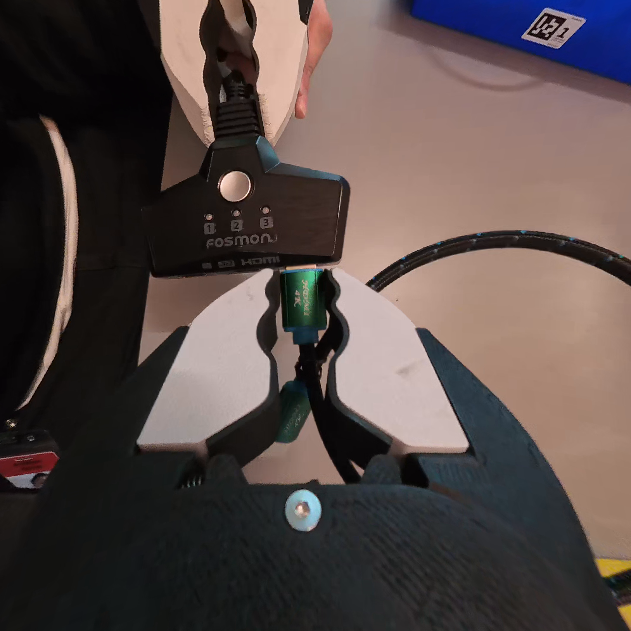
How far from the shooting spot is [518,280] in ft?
0.952

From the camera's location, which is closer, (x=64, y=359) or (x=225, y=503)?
(x=225, y=503)

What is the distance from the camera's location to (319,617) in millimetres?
43

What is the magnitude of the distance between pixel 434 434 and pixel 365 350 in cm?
2.7

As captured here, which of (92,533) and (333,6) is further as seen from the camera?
(333,6)

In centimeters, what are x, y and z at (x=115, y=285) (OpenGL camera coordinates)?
(-19.4, 3.2, -29.2)

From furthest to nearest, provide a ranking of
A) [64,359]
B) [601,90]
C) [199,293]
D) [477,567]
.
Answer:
[601,90] > [64,359] > [199,293] > [477,567]

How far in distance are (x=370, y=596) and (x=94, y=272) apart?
33.7 cm

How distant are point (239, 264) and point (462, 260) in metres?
0.225

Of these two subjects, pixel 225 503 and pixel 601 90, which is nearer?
pixel 225 503

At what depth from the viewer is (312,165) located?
0.274 meters

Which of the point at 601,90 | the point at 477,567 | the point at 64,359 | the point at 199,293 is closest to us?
the point at 477,567

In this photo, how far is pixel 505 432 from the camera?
0.230ft

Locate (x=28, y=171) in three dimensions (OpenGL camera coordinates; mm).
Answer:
(-246, 125, -248)

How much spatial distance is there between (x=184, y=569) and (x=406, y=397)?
0.052 metres

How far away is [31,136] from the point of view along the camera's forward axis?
260 millimetres

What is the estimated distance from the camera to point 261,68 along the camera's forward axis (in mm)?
135

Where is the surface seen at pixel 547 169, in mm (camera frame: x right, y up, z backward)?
(226, 146, -306)

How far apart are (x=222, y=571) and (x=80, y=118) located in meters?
0.397

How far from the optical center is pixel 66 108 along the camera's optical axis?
269 mm

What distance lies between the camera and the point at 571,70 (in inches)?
12.68

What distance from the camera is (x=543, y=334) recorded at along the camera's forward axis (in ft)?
0.945

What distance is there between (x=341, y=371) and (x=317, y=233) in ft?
0.229
